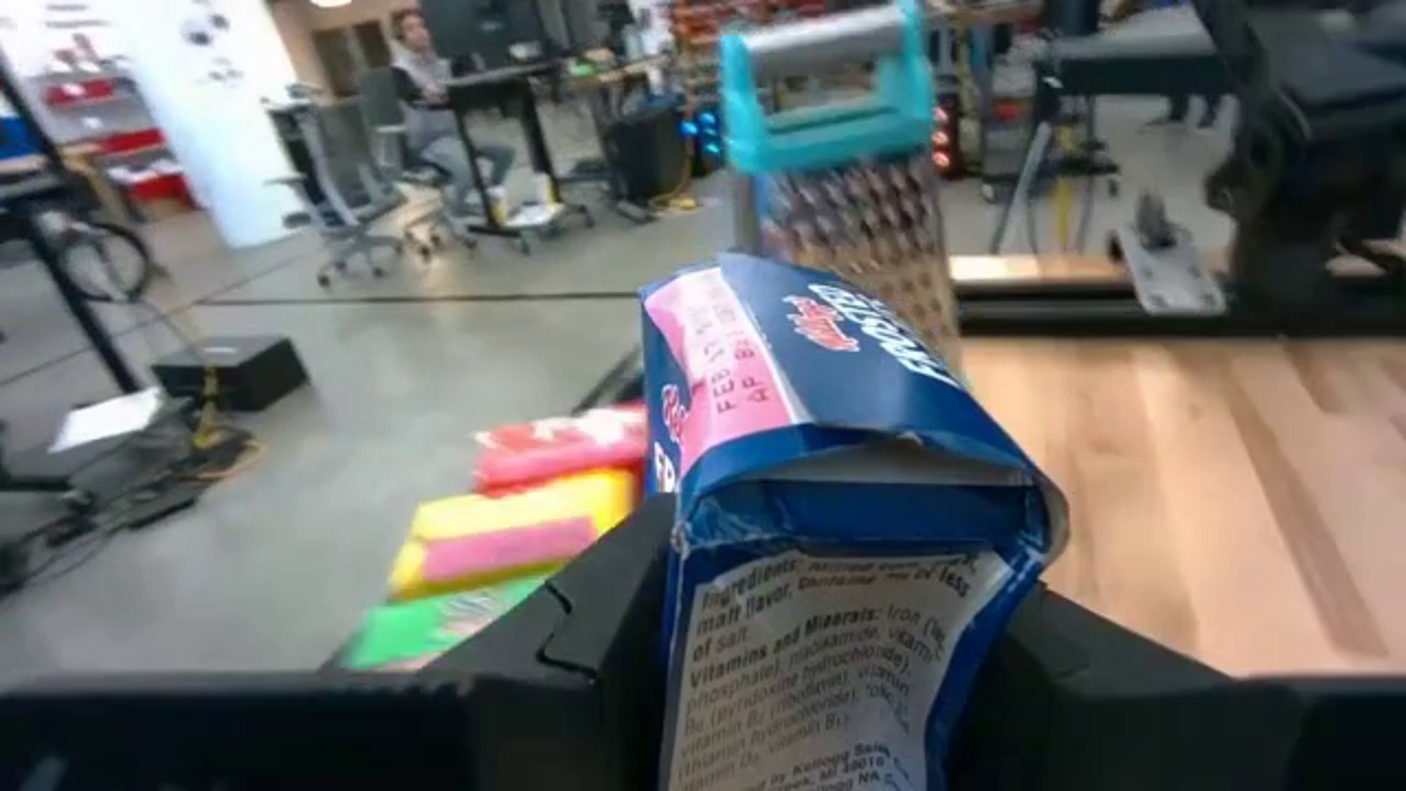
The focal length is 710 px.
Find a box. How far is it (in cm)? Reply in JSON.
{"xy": [866, 539], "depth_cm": 6.8}
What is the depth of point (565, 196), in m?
4.716
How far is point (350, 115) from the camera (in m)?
4.279
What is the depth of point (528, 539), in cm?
21.7
